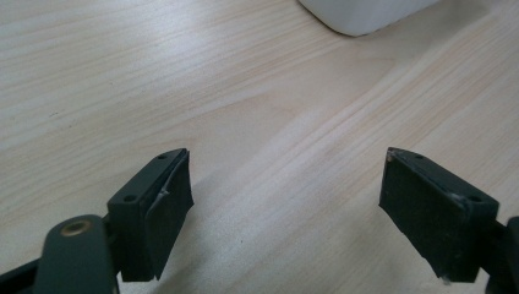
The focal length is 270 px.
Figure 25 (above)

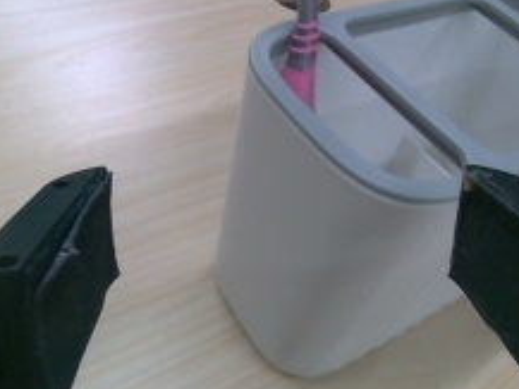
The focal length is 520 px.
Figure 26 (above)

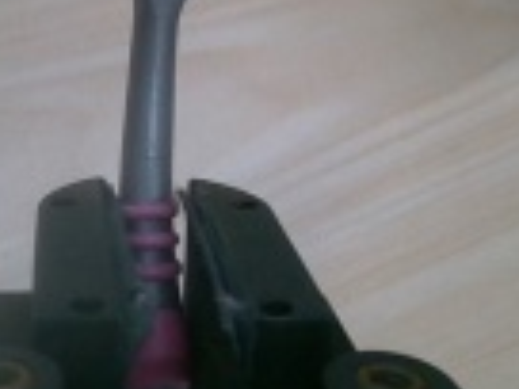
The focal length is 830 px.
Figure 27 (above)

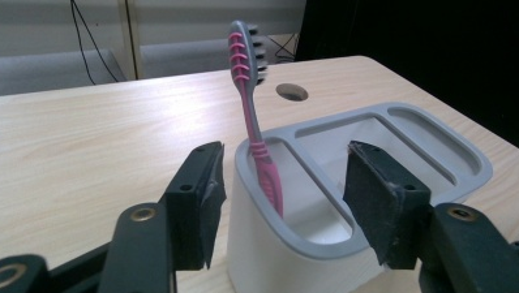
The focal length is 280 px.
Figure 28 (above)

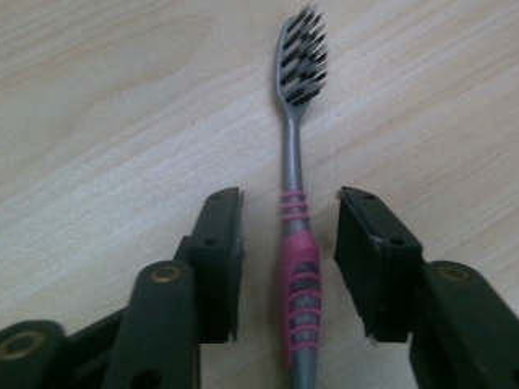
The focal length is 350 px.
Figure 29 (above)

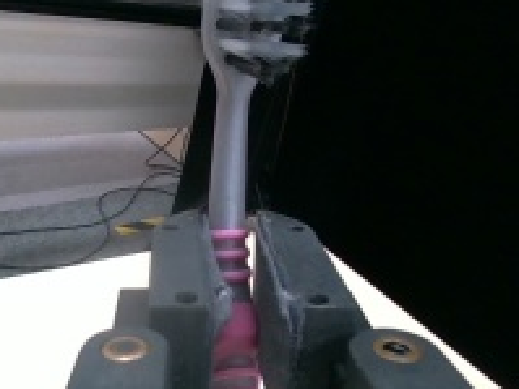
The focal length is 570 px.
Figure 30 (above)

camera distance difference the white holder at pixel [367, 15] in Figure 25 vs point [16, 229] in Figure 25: 5.6cm.
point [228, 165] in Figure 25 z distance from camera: 12.4cm.
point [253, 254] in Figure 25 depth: 10.7cm.
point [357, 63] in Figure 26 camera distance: 15.5cm.
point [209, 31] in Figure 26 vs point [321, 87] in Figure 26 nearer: Point [321, 87] in Figure 26.
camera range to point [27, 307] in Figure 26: 6.5cm.
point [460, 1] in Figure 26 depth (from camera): 19.6cm.
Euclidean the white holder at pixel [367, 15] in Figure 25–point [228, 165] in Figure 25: 12.3cm.
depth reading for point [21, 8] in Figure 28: 103.4cm.
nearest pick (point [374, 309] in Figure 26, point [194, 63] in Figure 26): Point [374, 309] in Figure 26.
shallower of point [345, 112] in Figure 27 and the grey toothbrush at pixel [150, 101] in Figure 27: The grey toothbrush at pixel [150, 101] in Figure 27.
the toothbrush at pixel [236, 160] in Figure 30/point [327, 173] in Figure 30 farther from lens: Point [327, 173] in Figure 30.
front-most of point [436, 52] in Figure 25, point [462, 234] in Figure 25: Point [462, 234] in Figure 25.
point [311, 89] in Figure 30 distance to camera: 152.1cm.
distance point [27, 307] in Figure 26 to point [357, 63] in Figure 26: 12.0cm.
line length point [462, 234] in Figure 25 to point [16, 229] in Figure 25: 14.8cm.
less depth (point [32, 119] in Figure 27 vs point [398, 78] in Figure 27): Point [32, 119] in Figure 27.
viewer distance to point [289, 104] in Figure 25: 14.5cm.
